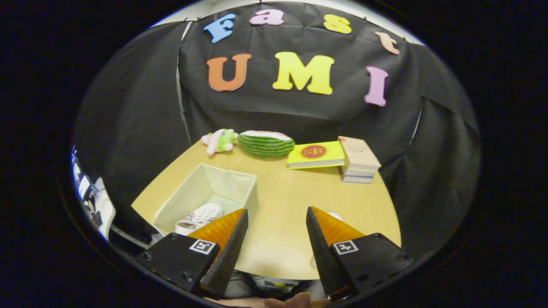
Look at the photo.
The watermelon-slice cushion at <265, 144> and the yellow book at <316, 155> are 9.6 in apart.
The physical length of the watermelon-slice cushion at <265, 144> comes to roughly 11.0 in.
From where the picture was taken, the yellow book at <316, 155> is about 24.9 in away.
